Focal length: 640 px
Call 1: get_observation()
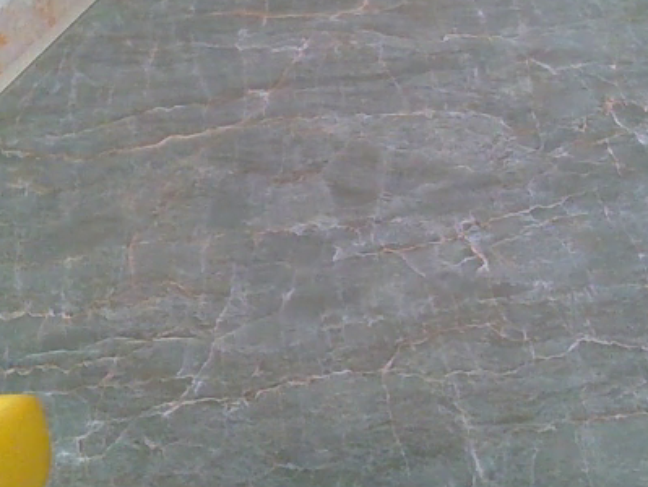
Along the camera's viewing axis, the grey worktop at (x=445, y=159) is 23.9 cm out.
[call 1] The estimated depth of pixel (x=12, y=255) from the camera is 23.3 cm.
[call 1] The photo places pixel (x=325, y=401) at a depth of 18.4 cm.
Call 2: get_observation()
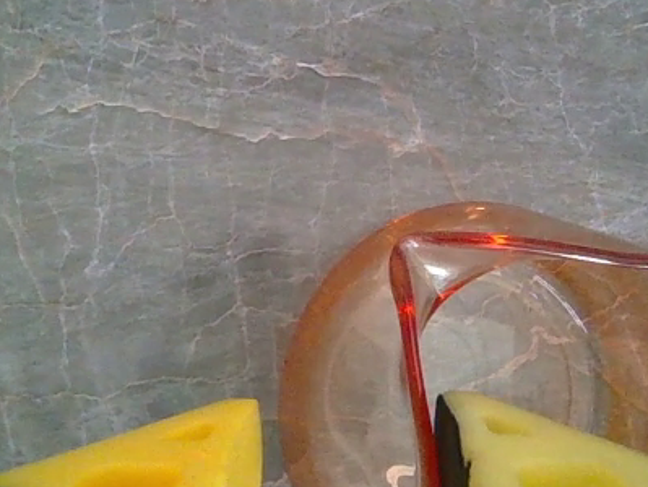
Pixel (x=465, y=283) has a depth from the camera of 18.4 cm.
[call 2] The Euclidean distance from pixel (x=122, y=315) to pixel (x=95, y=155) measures 4.4 cm.
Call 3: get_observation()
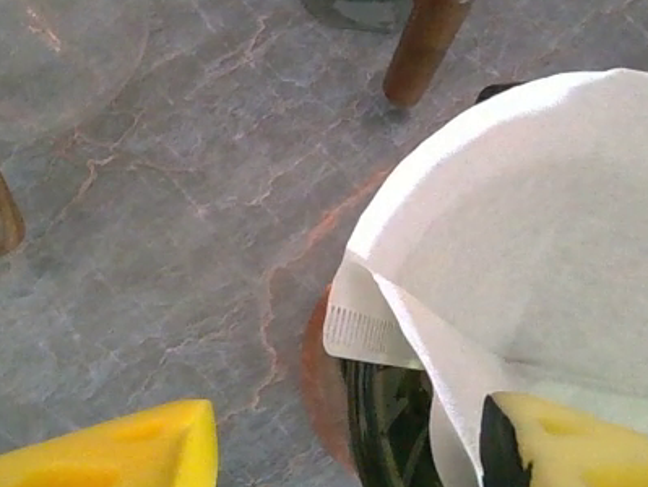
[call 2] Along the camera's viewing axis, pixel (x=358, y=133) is 18.2 cm out.
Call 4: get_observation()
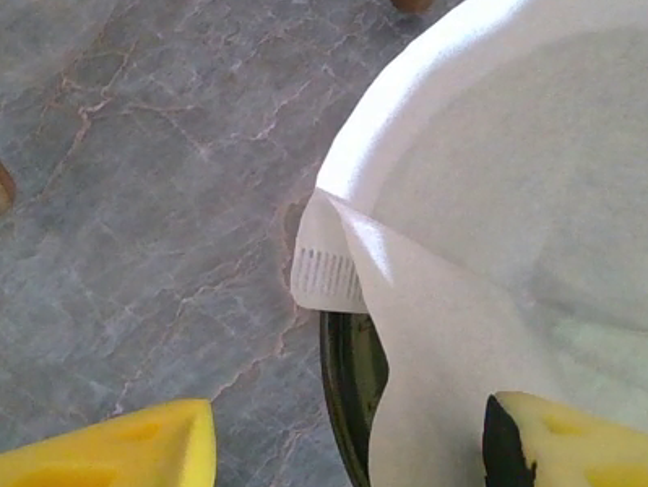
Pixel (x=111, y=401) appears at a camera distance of 26.2 cm.
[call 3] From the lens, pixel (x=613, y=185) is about 12.5 cm away.
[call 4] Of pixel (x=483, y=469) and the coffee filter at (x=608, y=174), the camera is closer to pixel (x=483, y=469).
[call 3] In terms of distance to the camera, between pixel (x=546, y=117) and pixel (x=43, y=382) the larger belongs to pixel (x=43, y=382).
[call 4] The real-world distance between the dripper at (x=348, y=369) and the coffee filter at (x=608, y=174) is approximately 6.1 cm.
